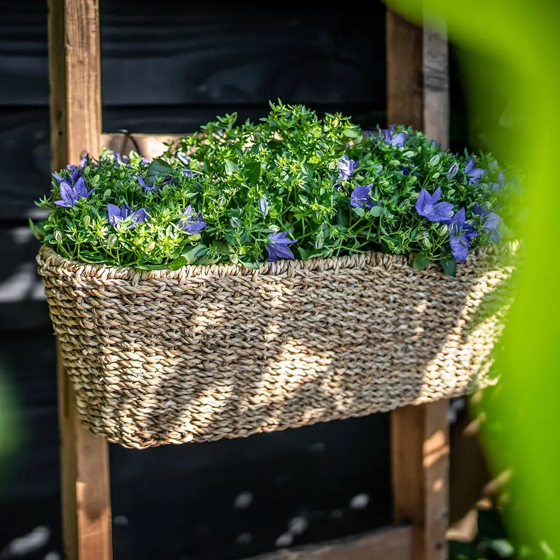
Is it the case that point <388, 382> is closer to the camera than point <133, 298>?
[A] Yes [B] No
B

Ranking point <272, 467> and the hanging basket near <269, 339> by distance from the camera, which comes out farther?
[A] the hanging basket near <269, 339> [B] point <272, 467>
B

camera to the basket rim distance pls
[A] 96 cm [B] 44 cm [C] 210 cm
A

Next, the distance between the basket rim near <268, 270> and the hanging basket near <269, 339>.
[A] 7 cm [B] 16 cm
A

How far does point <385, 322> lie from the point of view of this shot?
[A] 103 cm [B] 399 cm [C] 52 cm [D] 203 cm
A

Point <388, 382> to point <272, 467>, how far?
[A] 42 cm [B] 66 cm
A

